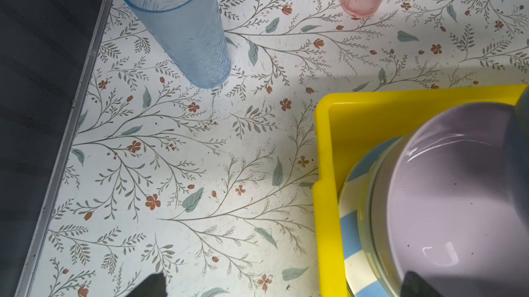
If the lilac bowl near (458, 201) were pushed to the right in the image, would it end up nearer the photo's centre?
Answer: no
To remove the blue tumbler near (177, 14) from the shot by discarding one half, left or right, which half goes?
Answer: left
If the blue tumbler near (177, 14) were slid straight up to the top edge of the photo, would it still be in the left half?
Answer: yes
